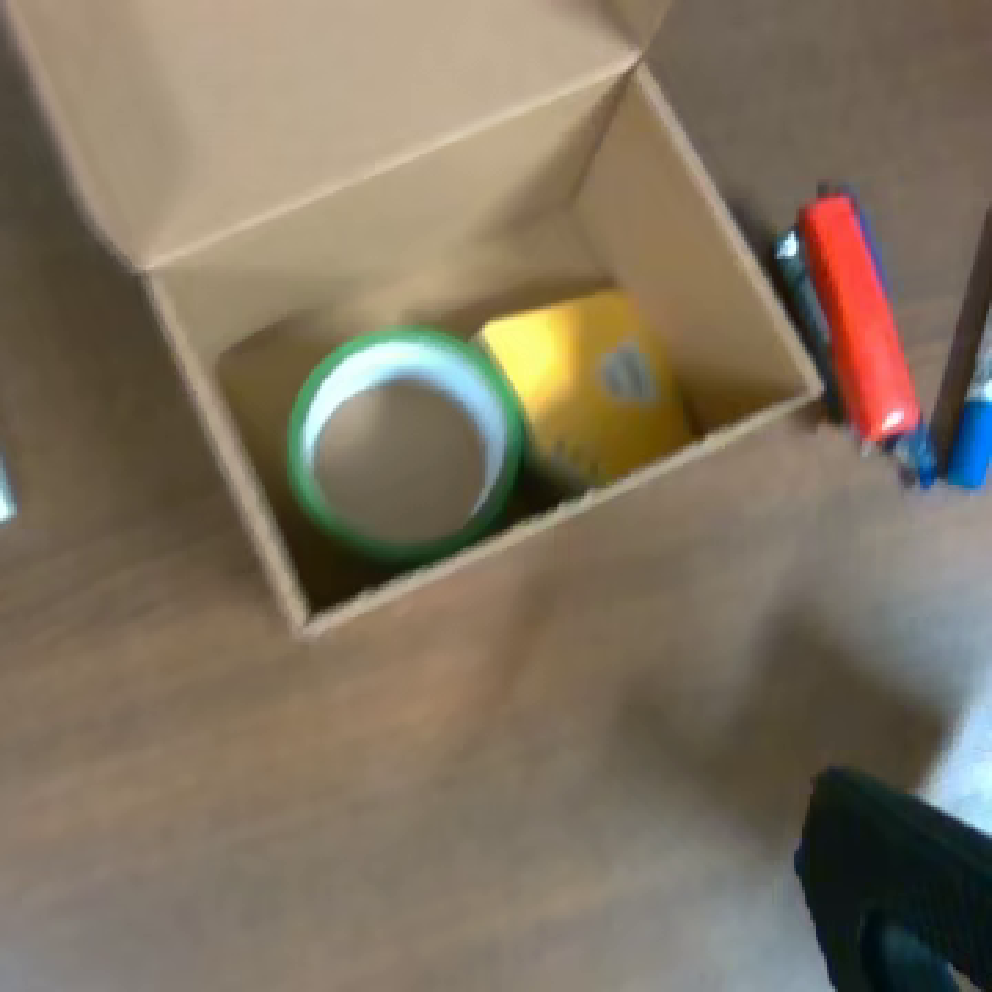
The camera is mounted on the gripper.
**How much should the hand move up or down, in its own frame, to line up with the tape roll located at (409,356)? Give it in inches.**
Down 1.4 inches.

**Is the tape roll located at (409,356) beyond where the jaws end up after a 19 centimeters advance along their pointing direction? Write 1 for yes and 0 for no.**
1

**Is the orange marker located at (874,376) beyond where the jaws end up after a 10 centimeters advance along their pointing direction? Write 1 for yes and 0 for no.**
1

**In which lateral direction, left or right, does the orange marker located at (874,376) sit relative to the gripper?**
Right.

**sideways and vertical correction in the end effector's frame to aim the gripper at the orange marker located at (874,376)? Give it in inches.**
Right 8.1 inches / down 1.7 inches.

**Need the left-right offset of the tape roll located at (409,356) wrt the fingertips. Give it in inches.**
Right 0.5 inches.

